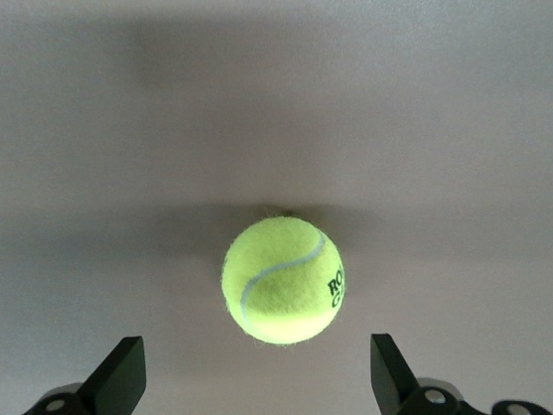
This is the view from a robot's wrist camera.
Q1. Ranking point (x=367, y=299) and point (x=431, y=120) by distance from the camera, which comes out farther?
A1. Point (x=367, y=299)

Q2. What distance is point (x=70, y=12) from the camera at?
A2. 183 millimeters

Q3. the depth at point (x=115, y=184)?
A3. 223 millimeters

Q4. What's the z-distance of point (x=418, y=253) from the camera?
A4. 238 millimeters

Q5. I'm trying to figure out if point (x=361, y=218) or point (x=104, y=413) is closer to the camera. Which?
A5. Point (x=104, y=413)

